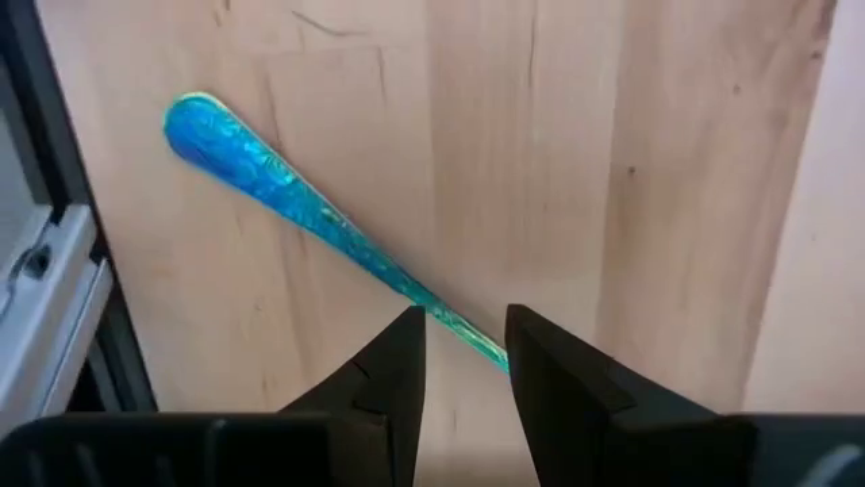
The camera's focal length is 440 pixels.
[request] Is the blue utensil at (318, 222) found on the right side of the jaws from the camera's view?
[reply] No.
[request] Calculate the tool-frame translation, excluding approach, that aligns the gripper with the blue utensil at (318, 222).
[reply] 4.0 centimetres to the left / 2.0 centimetres up.
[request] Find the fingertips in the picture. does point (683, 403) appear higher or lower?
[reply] Lower.
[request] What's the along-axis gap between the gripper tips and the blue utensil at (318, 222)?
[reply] 1.6 centimetres.
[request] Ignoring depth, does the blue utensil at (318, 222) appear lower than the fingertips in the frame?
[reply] No.
